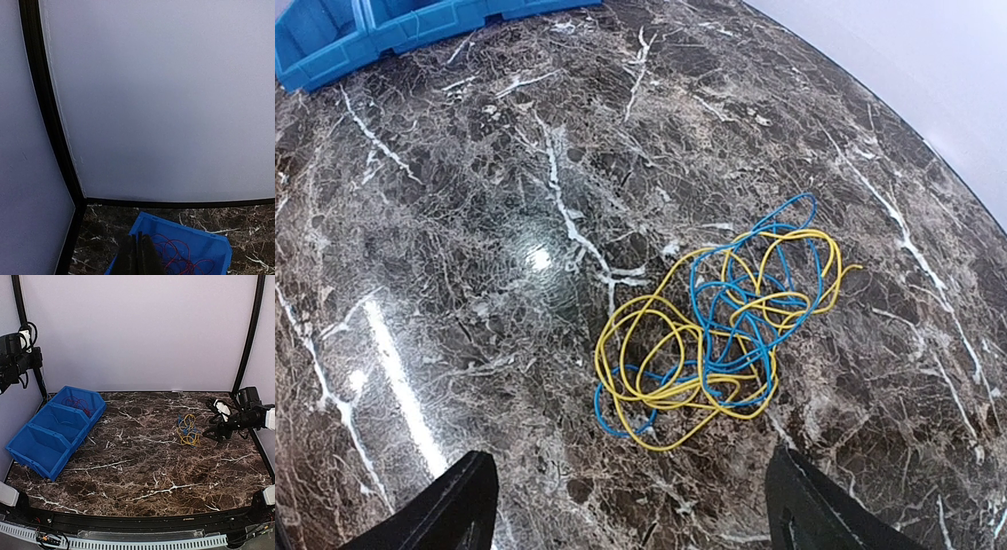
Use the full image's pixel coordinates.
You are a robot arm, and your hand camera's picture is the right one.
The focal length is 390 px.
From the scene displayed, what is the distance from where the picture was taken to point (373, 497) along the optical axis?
197mm

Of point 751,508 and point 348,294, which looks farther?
point 348,294

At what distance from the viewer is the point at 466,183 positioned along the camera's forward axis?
299 mm

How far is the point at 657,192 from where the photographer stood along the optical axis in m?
0.293

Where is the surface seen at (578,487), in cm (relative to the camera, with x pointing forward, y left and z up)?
(20.8, 3.1, -12.5)

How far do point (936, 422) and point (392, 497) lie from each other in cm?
38.7

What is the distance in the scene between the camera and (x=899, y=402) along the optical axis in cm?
22.4

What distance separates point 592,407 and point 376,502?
168mm

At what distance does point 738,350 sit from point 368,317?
0.268 m

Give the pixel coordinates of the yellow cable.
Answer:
(669, 395)

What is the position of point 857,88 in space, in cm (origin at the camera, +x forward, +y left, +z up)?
(36.0, -25.9, 21.2)

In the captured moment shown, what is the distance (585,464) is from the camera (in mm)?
214

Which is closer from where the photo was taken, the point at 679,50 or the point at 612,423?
the point at 612,423

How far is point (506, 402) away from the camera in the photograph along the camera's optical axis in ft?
0.751

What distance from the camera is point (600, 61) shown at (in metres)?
0.365

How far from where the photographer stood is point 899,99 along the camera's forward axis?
14.23 inches

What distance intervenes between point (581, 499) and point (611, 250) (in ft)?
0.542

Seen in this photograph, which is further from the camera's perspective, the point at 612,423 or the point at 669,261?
the point at 669,261
